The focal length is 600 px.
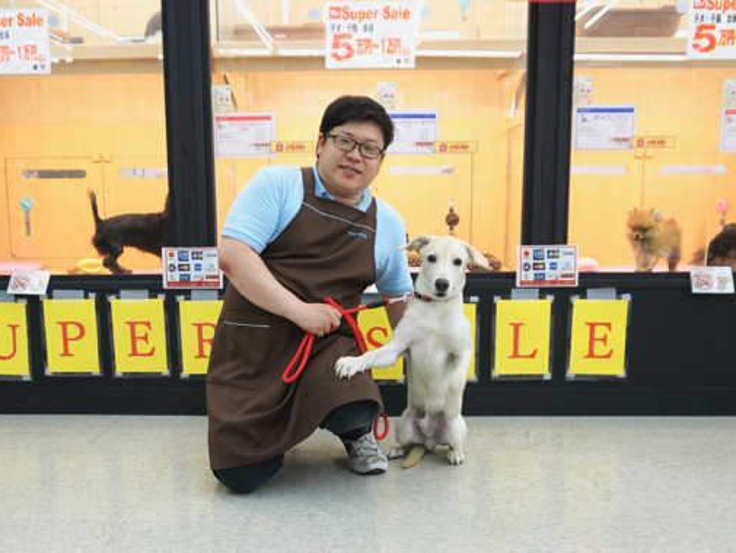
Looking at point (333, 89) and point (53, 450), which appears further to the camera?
point (333, 89)

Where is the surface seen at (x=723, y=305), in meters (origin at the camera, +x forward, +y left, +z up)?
(2.79, -1.61, -0.13)

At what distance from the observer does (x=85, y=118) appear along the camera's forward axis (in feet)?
9.89

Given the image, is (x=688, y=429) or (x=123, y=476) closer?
(x=123, y=476)

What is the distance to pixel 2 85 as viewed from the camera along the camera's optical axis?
2827 millimetres

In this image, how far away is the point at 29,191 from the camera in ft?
9.95

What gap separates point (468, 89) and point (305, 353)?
1743mm

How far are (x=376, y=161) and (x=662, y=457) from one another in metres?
1.59

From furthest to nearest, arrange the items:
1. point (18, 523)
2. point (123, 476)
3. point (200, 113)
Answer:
point (200, 113)
point (123, 476)
point (18, 523)

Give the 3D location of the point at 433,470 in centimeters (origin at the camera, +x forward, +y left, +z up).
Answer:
(220, -24, -71)

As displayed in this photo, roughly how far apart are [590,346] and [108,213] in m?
2.42

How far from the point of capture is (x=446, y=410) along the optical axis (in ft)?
7.06

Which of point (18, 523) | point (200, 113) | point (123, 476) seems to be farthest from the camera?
point (200, 113)

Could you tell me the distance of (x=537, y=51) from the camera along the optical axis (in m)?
2.66

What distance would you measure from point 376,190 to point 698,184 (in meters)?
1.62

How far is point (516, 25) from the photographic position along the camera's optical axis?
109 inches

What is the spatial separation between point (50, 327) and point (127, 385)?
0.45m

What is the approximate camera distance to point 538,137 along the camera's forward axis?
106 inches

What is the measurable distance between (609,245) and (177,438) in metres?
2.18

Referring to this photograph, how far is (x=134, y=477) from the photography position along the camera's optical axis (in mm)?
2127

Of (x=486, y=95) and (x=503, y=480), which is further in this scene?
(x=486, y=95)

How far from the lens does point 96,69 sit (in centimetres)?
291

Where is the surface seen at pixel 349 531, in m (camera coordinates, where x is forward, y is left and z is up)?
(1.79, 0.06, -0.76)
